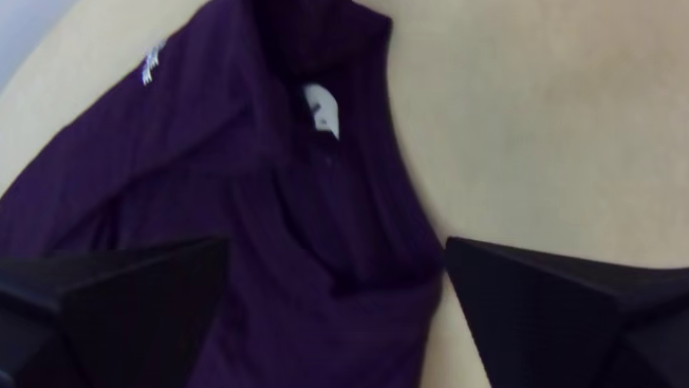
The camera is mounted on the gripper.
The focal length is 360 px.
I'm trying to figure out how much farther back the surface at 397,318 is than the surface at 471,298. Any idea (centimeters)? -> 10.6 cm
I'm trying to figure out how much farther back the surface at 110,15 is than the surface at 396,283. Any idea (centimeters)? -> 6.8 cm
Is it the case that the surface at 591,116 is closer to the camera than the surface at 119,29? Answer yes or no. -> Yes
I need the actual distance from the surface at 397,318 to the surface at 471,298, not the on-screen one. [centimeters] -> 11.5 cm
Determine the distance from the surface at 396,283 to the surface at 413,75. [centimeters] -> 12.1 cm
